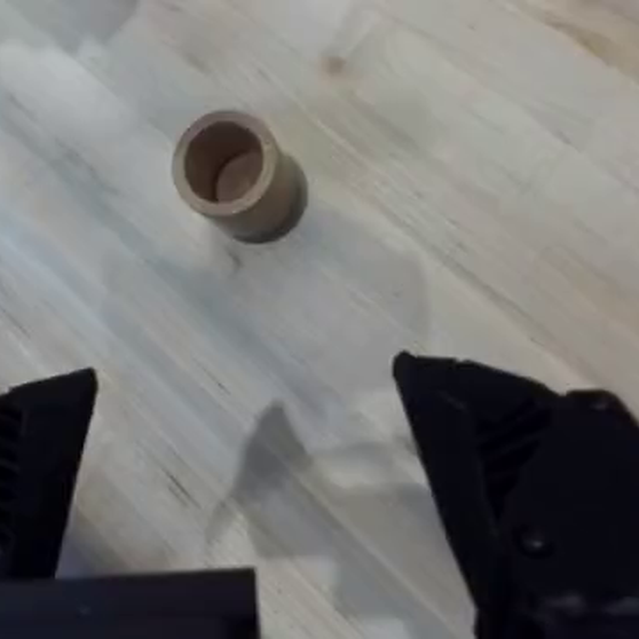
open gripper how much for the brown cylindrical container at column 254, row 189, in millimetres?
52 mm.

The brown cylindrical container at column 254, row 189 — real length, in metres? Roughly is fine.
0.08 m.

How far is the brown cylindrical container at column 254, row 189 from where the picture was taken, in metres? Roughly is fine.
0.34 m.

